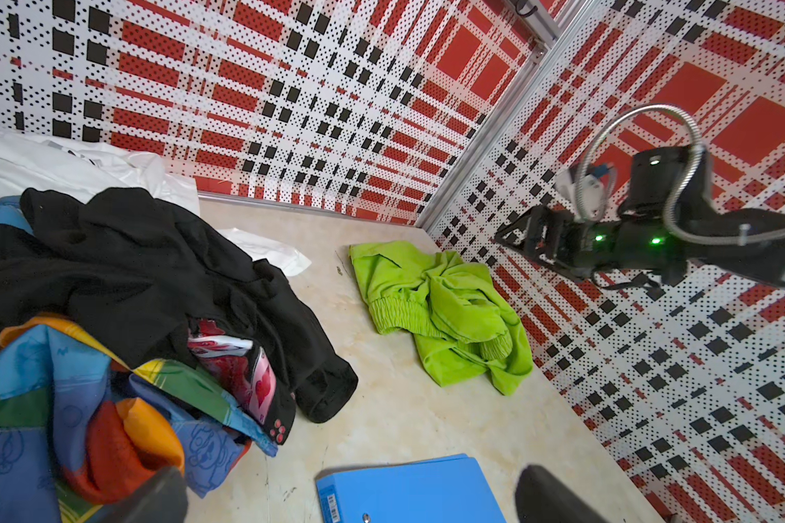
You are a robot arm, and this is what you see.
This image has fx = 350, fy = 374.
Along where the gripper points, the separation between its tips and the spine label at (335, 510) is 0.135 m.
